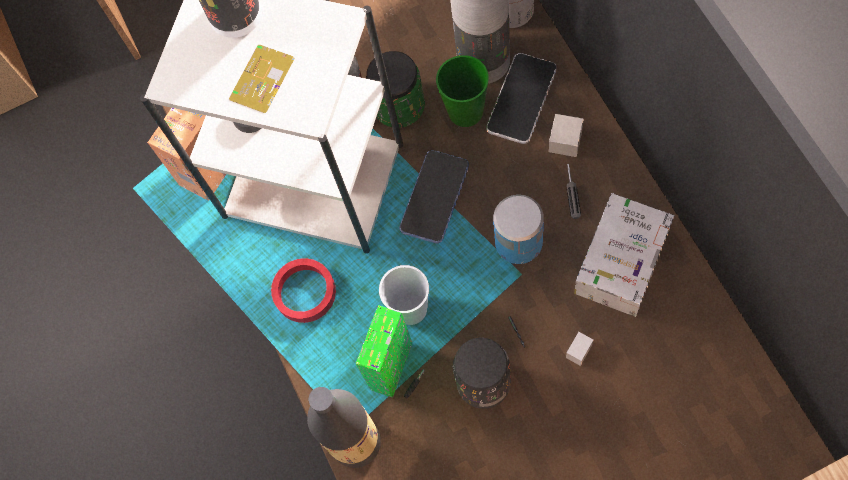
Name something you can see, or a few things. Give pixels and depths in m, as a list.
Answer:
- screwdriver (573, 197): 1.741 m
- phone (521, 98): 1.816 m

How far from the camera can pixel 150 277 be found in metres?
2.46

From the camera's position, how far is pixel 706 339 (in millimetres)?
1660

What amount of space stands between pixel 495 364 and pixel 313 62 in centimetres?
48.6

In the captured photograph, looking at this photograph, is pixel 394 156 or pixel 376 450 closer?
pixel 376 450

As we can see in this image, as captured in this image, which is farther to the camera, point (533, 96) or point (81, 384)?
point (81, 384)

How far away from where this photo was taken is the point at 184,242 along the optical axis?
178.6cm

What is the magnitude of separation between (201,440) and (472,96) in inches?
38.79

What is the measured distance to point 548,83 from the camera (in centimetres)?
182.2

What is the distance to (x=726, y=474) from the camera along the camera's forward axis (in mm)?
1590

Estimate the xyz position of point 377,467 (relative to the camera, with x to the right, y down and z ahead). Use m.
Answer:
(-0.068, 0.335, 1.635)

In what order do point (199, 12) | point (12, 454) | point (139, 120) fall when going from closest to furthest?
point (199, 12)
point (12, 454)
point (139, 120)

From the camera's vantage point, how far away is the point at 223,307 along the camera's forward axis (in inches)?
95.30

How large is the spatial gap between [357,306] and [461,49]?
43.9cm

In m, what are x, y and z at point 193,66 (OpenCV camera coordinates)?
(-0.295, -0.222, 1.424)

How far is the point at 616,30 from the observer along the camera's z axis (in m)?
1.69

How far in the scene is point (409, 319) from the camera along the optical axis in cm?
166.0

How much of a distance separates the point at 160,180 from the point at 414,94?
1.463 ft
